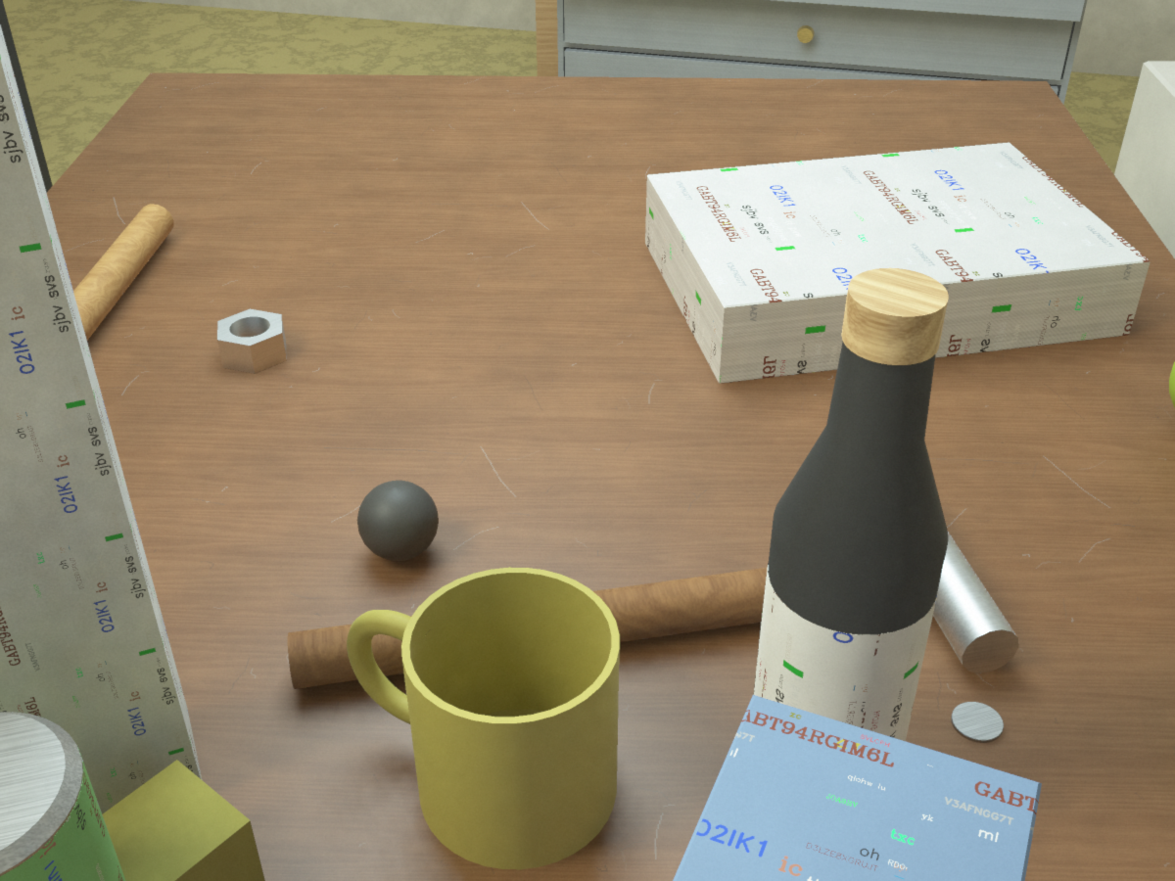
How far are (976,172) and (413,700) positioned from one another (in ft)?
1.97

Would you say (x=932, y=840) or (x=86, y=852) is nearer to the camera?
(x=932, y=840)

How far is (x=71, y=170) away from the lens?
101.3cm

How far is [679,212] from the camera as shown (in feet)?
2.72

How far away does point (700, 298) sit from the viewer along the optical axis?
0.78 m

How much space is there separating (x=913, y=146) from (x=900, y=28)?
1098 mm

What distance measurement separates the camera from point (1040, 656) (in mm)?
582

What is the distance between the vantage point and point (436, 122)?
1.09 metres

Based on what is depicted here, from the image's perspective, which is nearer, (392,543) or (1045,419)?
(392,543)

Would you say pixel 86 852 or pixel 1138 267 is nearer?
pixel 86 852

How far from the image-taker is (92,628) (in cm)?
45.1

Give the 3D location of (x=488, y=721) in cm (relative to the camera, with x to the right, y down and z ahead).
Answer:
(-3.5, 9.8, 44.2)

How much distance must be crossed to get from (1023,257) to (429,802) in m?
0.50

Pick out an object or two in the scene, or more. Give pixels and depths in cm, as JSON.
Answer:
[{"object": "coin", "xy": [977, 721], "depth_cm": 54.8}, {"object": "ball", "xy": [398, 520], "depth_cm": 61.0}]

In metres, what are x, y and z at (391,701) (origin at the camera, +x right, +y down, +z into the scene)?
(-0.081, 0.108, 0.526)

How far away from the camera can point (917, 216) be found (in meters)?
0.82

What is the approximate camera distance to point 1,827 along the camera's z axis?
361mm
